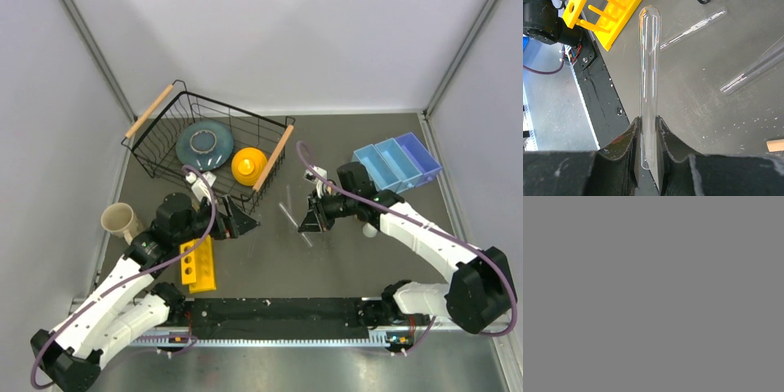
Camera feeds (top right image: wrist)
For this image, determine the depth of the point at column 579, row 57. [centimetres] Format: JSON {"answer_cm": 45.0}
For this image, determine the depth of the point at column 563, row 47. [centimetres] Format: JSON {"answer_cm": 51.2}
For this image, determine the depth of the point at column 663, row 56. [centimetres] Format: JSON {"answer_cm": 30.6}
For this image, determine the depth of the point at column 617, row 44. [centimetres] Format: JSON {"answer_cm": 37.6}
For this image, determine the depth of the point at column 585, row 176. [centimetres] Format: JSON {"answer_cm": 3.0}
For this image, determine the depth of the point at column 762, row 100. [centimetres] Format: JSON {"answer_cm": 21.8}
